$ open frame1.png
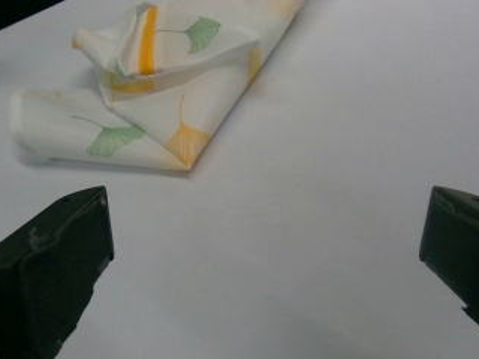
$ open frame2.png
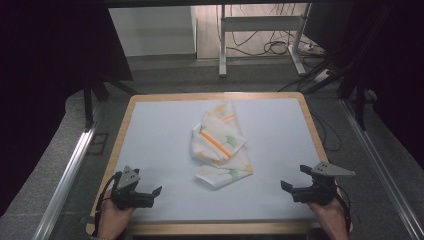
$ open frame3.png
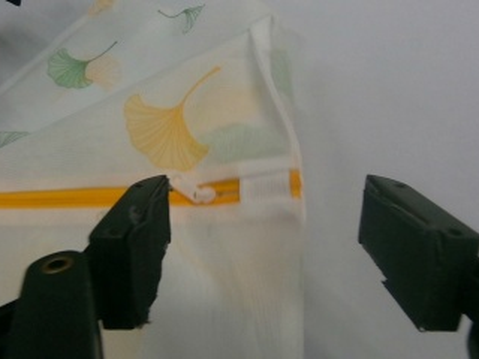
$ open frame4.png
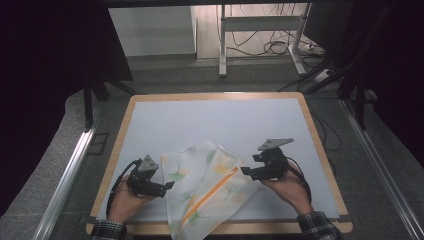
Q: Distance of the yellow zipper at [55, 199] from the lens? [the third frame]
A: That's 18.4 cm.
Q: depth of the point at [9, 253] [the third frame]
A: I'd say 17.9 cm.
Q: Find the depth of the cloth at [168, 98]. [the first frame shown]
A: That's 25.4 cm.
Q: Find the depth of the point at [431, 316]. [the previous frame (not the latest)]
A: It's roughly 7.2 cm from the lens.
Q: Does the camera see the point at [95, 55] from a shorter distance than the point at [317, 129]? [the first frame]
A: Nope.
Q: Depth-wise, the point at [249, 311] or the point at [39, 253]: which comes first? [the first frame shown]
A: Looks like the point at [39, 253].
